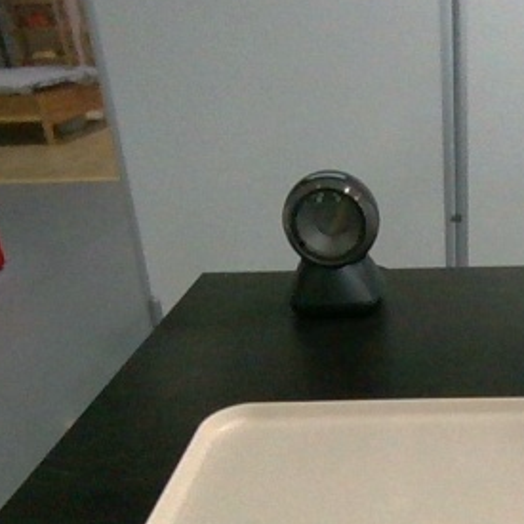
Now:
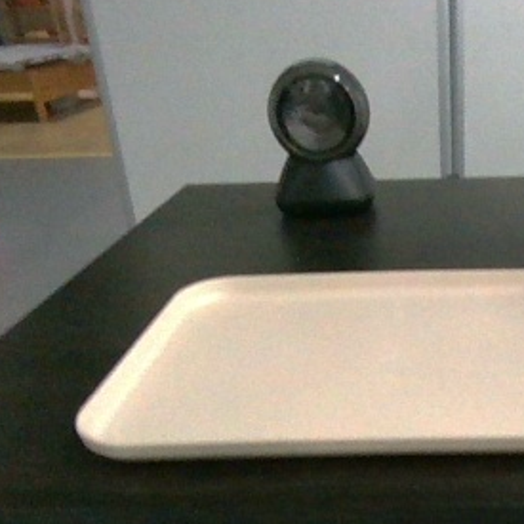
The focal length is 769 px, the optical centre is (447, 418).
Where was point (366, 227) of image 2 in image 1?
[377, 329]
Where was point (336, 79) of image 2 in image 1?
[346, 191]
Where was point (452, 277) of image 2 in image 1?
[459, 403]
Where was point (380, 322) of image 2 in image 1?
[391, 455]
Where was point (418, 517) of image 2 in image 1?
out of view
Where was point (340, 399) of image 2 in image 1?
out of view
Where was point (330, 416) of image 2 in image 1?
out of view
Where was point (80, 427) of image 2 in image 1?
out of view
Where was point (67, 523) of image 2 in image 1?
out of view
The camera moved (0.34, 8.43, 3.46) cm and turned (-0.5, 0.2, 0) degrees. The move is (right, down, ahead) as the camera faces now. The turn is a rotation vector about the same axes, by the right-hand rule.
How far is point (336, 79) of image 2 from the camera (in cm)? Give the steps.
In image 1: (346, 191)
Lens distortion: small
With the camera's turn undone = (346, 191) rotated by (0.5, -0.2, 0) degrees = (343, 184)
Disparity in y = 184 - 79 = 105 px
Pixels from centre = 184 - 418 = -234 px
Depth = (focal length * move down - pixels from centre * move ahead) / disparity = (769 * 8.43 - (-234) * 3.46) / 105 = (6482.67 - (-809.64)) / 105 = 7292.31 / 105 = 69.5 cm
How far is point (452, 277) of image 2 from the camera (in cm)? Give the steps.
In image 1: (459, 403)
Lens distortion: small
With the camera's turn undone = (459, 403) rotated by (0.5, -0.2, 0) degrees = (456, 396)
Disparity in y = 396 - 277 = 119 px
Pixels from centre = 396 - 418 = -22 px
Depth = (focal length * move down - pixels from centre * move ahead) / disparity = (769 * 8.43 - (-22) * 3.46) / 119 = (6482.67 - (-76.12)) / 119 = 6558.79 / 119 = 55.1 cm
